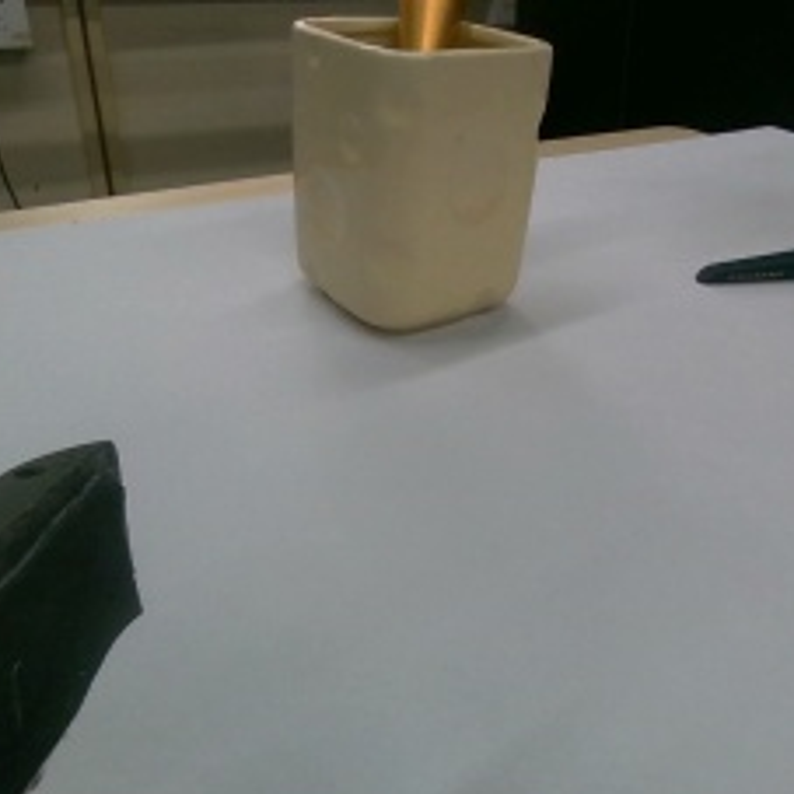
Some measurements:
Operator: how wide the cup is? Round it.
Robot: About 10 centimeters, judging by the image.
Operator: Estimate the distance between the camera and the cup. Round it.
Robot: 26 centimeters or so.
